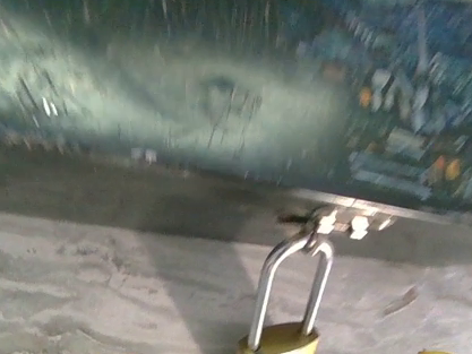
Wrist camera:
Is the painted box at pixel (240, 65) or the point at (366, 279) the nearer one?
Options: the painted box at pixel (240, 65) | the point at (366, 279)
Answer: the painted box at pixel (240, 65)
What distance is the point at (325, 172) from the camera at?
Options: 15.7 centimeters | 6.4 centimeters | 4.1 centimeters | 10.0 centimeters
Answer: 10.0 centimeters
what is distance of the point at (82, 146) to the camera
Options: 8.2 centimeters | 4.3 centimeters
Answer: 8.2 centimeters
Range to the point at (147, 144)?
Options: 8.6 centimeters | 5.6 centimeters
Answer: 8.6 centimeters
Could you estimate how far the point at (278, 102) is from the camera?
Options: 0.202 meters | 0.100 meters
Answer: 0.100 meters
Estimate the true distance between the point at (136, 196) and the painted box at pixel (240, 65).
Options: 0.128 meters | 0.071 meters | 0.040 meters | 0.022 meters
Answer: 0.040 meters
